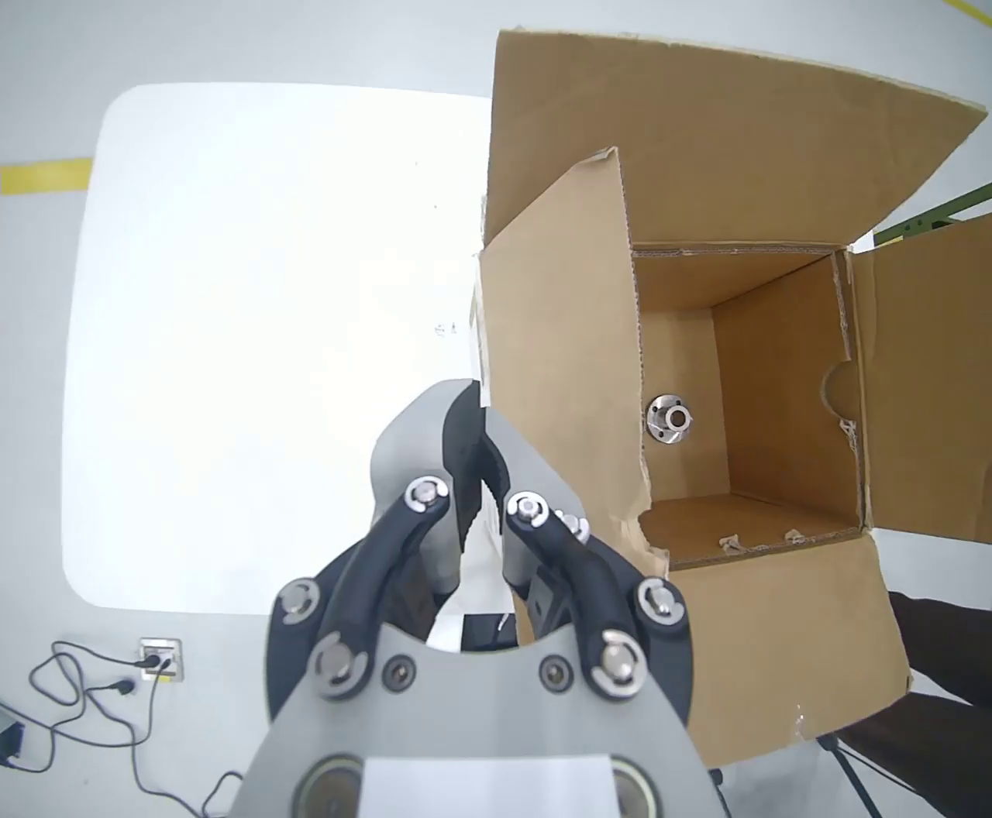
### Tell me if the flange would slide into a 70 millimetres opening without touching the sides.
Yes.

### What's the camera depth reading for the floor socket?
The camera is 892 millimetres from the floor socket.

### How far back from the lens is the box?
Around 192 millimetres.

